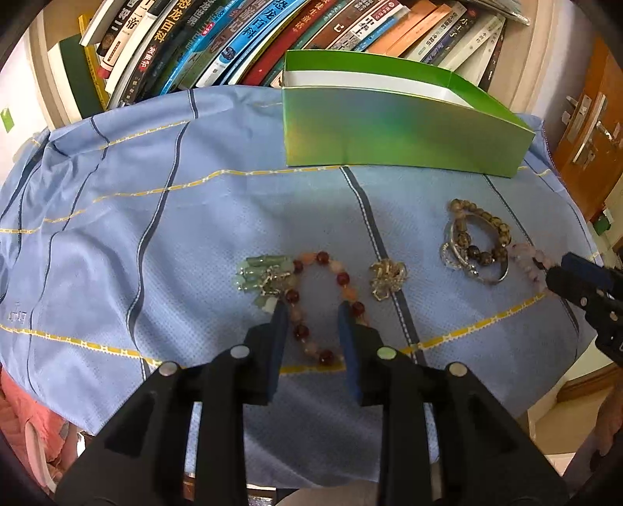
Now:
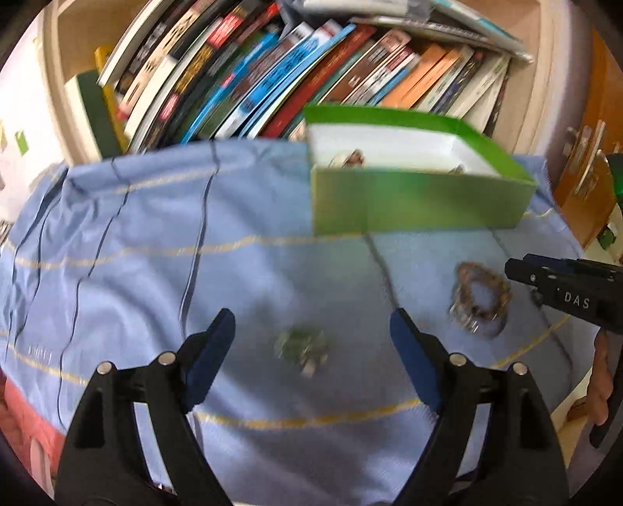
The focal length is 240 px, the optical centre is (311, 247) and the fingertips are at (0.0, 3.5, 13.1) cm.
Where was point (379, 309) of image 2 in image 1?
[358, 240]
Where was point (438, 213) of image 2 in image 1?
[427, 152]
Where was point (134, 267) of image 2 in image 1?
[103, 213]
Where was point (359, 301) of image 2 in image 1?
[335, 231]
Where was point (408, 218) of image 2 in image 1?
[394, 154]
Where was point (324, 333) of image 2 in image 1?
[291, 263]
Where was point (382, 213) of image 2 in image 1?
[364, 146]
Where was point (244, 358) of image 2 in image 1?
[199, 291]
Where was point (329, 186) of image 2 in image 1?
[303, 105]
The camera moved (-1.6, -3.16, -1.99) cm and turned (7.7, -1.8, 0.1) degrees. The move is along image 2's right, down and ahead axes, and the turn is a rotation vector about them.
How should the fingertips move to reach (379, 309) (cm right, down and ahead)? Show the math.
Same point in image 1: (358, 240)
Lens distortion: too large to triangulate
Depth by eye: about 17.6 cm
Right of the camera: about 5.3 cm
Down from the camera: about 4.8 cm
From the fingertips = (right, down, depth) - fingertips = (5.3, 4.8, 17.6) - (0.0, 3.5, 13.1) = (5.3, 1.3, 4.5) cm
Between the fingers? no
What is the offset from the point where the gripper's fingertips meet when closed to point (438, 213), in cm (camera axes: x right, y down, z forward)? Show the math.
Same point in image 1: (427, 152)
Lens distortion: too large to triangulate
Depth by eye: about 21.1 cm
Right of the camera: about 12.5 cm
Down from the camera: about -3.4 cm
From the fingertips = (right, down, depth) - fingertips = (12.5, -3.4, 21.1) - (0.0, 3.5, 13.1) = (12.5, -6.9, 8.0) cm
Between the fingers? no
